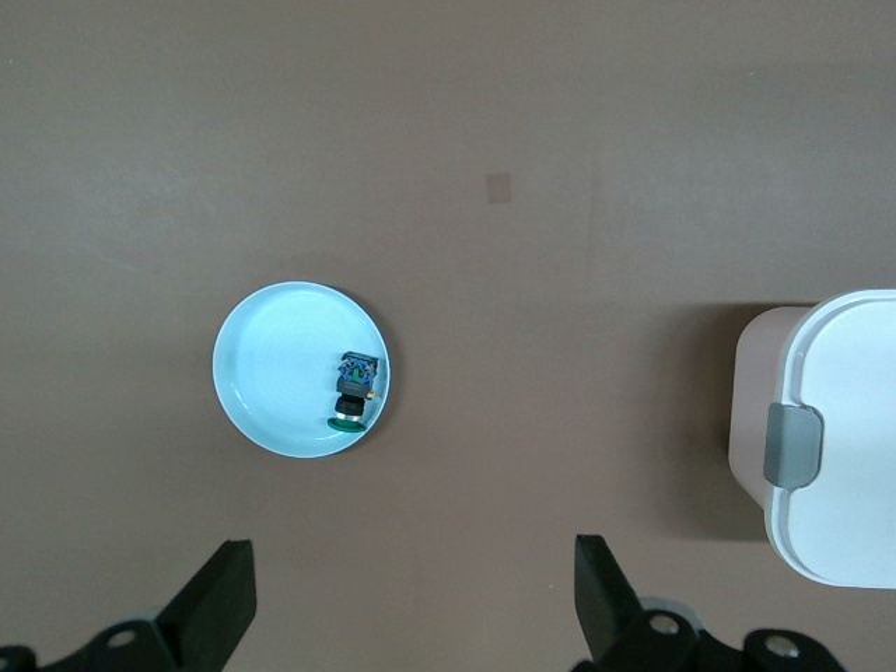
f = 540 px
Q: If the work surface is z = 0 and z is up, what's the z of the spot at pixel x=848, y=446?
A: 154 millimeters.
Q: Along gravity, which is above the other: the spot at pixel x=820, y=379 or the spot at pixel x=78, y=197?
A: The spot at pixel x=820, y=379.
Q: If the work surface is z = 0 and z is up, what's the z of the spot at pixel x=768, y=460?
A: 143 millimeters.
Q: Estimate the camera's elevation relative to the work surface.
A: 556 millimeters.
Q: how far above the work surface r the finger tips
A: 403 millimeters.
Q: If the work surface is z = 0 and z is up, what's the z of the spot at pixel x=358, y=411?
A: 29 millimeters.
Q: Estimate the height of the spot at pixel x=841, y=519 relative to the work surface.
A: 154 millimeters.
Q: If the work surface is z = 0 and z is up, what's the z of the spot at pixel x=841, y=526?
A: 154 millimeters.
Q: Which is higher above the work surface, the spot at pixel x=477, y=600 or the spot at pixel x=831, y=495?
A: The spot at pixel x=831, y=495.
